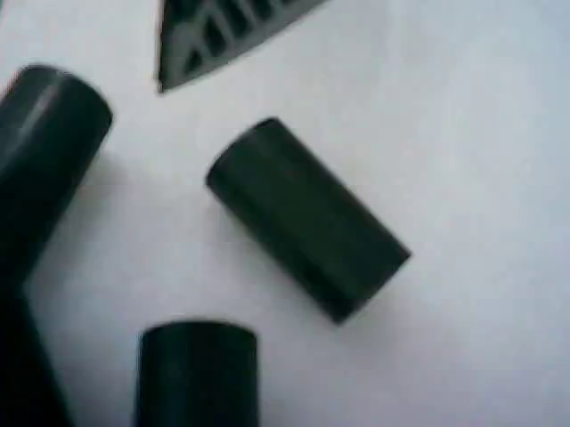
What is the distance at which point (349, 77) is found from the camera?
0.16 m

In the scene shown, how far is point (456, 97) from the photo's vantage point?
15.9 centimetres

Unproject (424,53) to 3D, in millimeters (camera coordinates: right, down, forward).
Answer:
(49, -61, 153)

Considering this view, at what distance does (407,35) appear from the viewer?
151mm

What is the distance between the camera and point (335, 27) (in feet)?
0.49

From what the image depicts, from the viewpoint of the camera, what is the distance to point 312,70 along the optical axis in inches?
6.16

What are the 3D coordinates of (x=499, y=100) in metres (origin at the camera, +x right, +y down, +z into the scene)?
(0.081, -0.045, 0.159)

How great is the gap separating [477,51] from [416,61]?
2.3 cm

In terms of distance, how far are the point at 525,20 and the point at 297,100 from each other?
0.09 m

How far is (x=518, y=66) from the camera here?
0.15 m

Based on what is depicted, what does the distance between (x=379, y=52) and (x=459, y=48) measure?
3.0 cm

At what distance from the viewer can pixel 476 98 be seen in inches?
6.25

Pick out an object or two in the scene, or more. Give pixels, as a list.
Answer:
- central sleeve (308, 218)

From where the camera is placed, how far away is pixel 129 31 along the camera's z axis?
0.497 ft
